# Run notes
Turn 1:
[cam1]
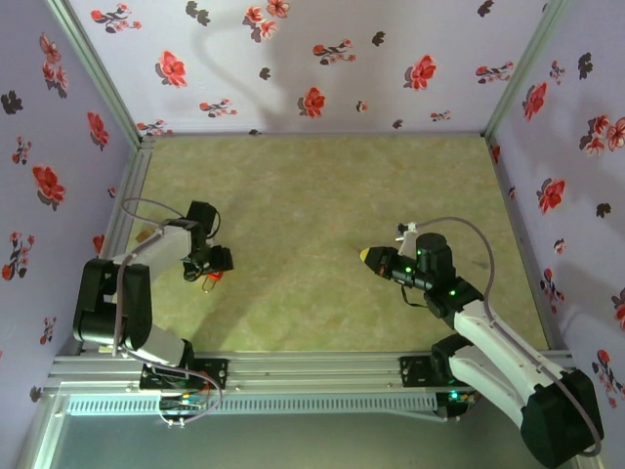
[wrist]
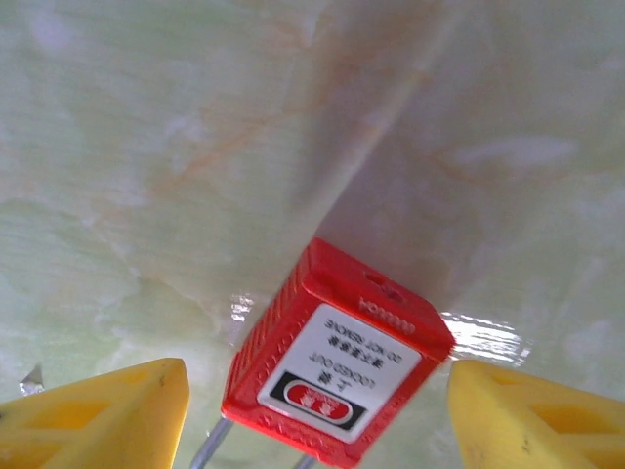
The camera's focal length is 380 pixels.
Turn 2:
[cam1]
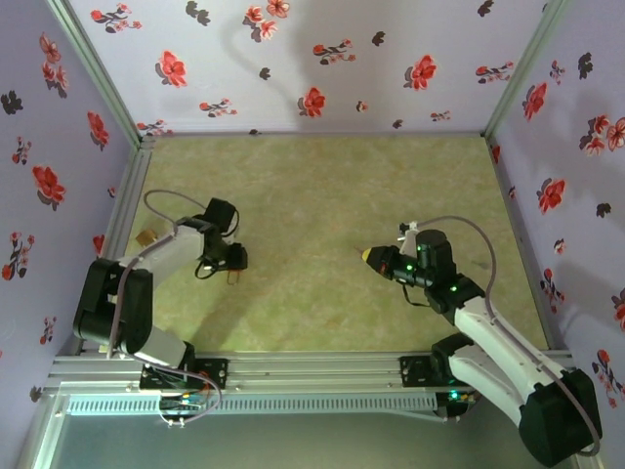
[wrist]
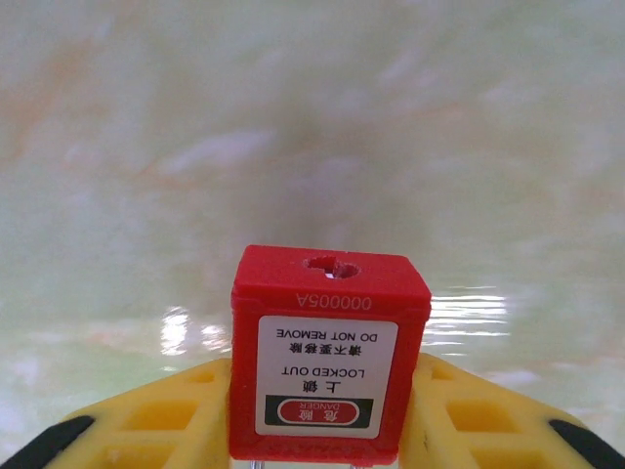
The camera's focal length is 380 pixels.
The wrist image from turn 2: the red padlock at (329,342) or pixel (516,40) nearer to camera The red padlock at (329,342).
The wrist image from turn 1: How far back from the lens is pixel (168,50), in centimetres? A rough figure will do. Roughly 8 centimeters.
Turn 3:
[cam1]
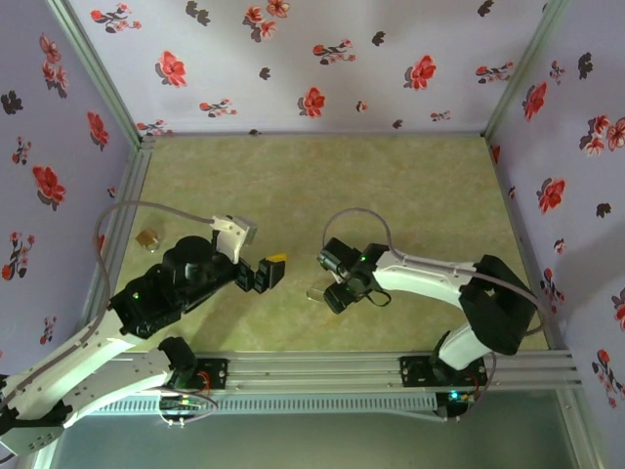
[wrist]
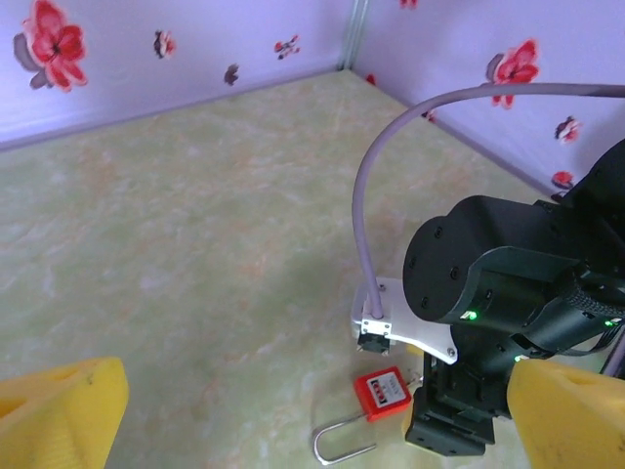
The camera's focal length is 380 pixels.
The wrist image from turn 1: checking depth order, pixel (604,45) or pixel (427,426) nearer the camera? Pixel (604,45).
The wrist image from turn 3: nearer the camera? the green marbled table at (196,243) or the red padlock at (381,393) The red padlock.
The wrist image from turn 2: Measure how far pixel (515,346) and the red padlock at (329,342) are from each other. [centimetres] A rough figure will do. Roughly 9 centimeters.
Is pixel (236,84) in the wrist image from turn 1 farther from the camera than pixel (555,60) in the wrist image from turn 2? Nope.
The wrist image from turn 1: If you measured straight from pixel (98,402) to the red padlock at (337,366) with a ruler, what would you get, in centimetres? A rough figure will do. Roughly 5 centimeters.
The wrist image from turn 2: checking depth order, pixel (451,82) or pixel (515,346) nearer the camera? Pixel (451,82).
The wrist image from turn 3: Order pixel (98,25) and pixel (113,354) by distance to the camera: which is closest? Pixel (113,354).
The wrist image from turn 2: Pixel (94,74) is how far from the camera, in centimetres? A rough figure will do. Roughly 9 centimeters.
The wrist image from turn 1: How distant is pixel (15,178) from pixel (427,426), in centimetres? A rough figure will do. Roughly 13 centimeters.
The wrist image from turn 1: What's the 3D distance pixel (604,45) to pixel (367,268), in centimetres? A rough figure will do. Roughly 7 centimeters.
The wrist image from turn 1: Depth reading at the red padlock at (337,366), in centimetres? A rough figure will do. Roughly 9 centimeters.
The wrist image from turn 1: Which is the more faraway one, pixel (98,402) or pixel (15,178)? Pixel (15,178).
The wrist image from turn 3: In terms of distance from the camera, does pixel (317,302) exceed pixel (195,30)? Nope.
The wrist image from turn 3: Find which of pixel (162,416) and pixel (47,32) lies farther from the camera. Pixel (47,32).
